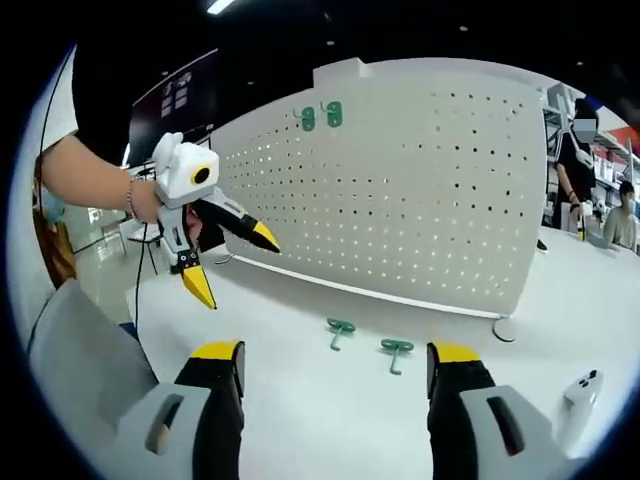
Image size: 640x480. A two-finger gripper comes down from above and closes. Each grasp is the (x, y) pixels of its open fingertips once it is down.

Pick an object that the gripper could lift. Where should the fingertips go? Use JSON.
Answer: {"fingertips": [[381, 379], [389, 334]]}

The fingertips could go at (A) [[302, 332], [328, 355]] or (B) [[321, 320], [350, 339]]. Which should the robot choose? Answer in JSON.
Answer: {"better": "B", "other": "misses"}

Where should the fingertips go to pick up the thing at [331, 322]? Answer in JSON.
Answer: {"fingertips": [[321, 335], [355, 320]]}

